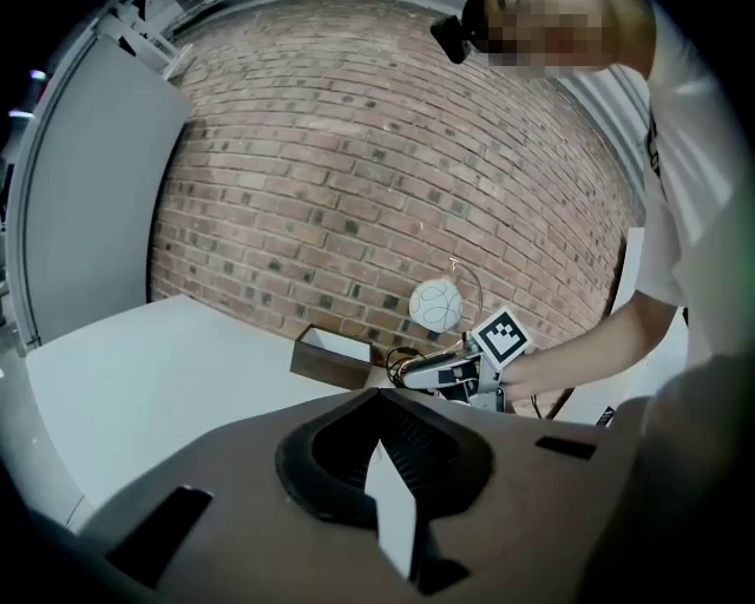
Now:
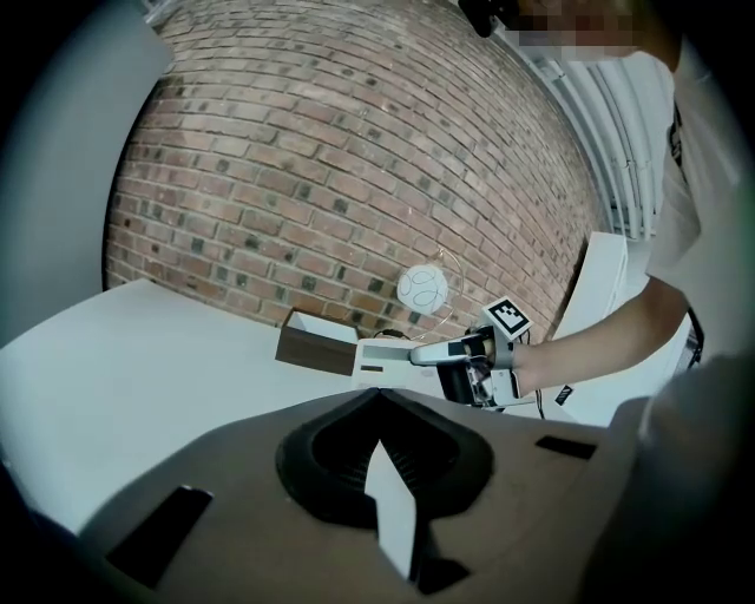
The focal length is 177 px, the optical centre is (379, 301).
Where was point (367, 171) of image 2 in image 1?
[374, 192]
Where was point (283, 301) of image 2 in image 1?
[303, 317]
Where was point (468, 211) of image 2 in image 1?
[486, 219]
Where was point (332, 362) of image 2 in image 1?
[343, 377]
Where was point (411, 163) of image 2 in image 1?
[418, 178]
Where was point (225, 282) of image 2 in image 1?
[253, 300]
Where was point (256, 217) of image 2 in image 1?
[277, 242]
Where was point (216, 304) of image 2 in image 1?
[245, 319]
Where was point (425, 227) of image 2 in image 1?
[439, 240]
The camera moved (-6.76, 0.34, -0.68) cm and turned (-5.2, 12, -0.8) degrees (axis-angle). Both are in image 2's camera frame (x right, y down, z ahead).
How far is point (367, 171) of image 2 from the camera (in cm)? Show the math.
Match in image 1: (374, 192)
Lens distortion: too large to triangulate
Estimated depth ~ 43.3 cm
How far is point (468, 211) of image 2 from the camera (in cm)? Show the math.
Match in image 1: (486, 219)
Lens distortion: too large to triangulate
Estimated depth ~ 54.7 cm
